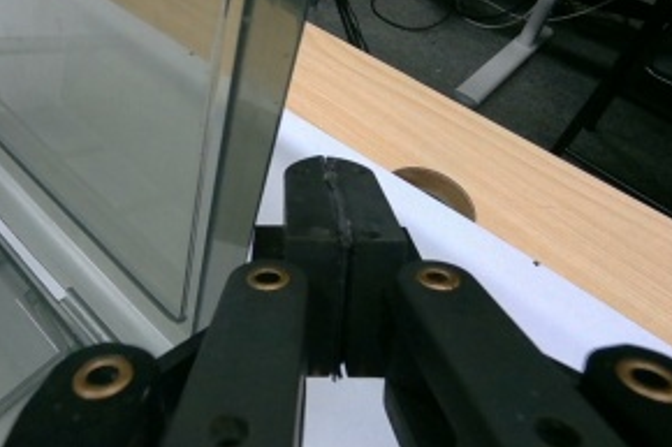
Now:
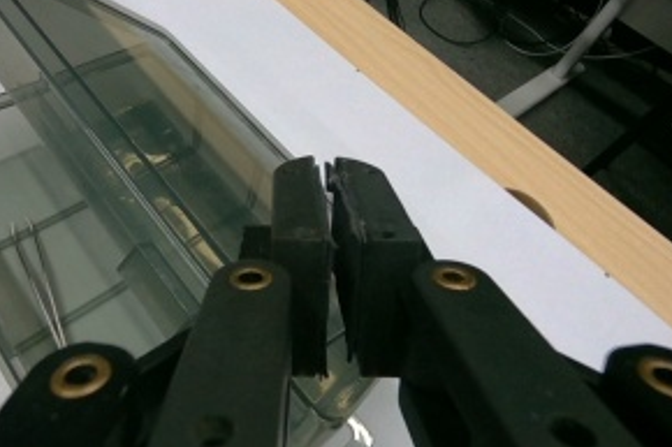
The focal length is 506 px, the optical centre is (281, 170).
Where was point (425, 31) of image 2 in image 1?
[379, 23]
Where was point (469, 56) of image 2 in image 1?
[430, 40]
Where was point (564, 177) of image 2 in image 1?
[484, 140]
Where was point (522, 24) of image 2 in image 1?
out of view
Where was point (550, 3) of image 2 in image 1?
out of view
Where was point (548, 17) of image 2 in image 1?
out of view
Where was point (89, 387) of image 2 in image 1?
on the gripper
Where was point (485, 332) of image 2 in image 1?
on the gripper
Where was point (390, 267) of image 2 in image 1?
on the gripper
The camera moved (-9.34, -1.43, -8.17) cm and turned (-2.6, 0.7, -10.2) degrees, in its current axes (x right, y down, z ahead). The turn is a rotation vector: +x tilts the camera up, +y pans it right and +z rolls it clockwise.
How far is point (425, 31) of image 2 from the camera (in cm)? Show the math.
Match in image 1: (379, 23)
Lens distortion: small
Without the rotation = (379, 23) rotated by (2.6, -0.7, 10.2) degrees = (401, 18)
Disparity in x = 401 − 425 = -24 px
Pixels from centre = 401 − 281 = 120 px
Depth = (focal length × move right − pixels from centre × move ahead) ÷ disparity = (506 × (-9.34) − 120 × (-8.17)) ÷ (-24) = (-4726.04 − (-980.4)) ÷ (-24) = -3745.64 ÷ (-24) = 156.1 cm
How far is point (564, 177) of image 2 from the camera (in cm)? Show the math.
Match in image 1: (484, 140)
Lens distortion: small
Without the rotation = (484, 140) rotated by (2.6, -0.7, 10.2) degrees = (481, 153)
Disparity in x = 481 − 564 = -83 px
Pixels from centre = 481 − 281 = 200 px
Depth = (focal length × move right − pixels from centre × move ahead) ÷ disparity = (506 × (-9.34) − 200 × (-8.17)) ÷ (-83) = (-4726.04 − (-1634)) ÷ (-83) = -3092.04 ÷ (-83) = 37.3 cm
